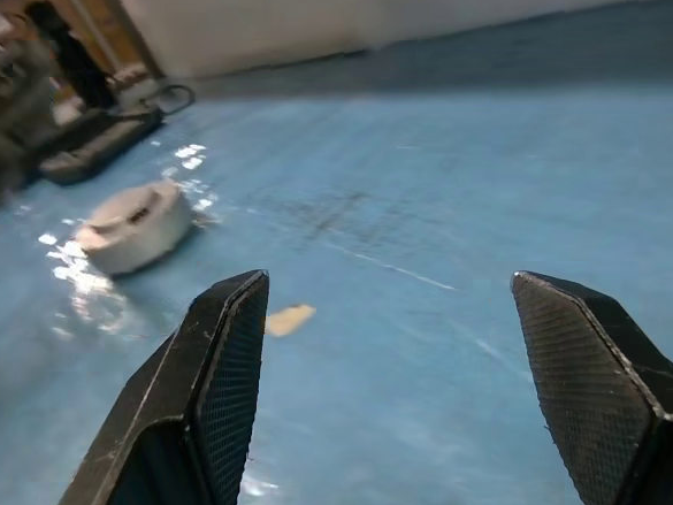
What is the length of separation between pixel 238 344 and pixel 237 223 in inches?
11.72

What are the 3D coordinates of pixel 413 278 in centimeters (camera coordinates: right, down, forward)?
(4.1, 1.4, 24.0)

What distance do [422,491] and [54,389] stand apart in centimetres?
23.2

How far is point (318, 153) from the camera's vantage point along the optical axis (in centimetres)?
42.3

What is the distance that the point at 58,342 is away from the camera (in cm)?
31.6

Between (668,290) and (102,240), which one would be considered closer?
(668,290)

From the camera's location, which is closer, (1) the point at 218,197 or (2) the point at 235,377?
(2) the point at 235,377

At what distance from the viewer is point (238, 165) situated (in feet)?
1.546

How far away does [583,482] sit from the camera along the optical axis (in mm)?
73

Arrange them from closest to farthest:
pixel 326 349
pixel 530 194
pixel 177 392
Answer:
pixel 177 392
pixel 326 349
pixel 530 194

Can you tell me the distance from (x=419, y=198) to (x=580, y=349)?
0.763 feet

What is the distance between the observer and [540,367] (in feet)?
0.303

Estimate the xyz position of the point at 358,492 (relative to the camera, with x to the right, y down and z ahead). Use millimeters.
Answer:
(8, 84, 160)

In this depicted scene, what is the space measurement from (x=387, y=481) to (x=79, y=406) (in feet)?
0.603

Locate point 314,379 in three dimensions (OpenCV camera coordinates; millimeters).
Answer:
(-10, 58, 208)

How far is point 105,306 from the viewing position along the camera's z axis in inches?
13.17

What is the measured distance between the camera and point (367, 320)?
22.8 centimetres

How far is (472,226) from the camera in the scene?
0.846 feet

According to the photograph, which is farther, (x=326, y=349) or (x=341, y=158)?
(x=341, y=158)

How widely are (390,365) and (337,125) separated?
31.6cm

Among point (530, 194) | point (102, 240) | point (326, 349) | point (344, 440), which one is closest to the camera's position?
point (344, 440)

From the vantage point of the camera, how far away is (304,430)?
0.188 metres

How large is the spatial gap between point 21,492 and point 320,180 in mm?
272
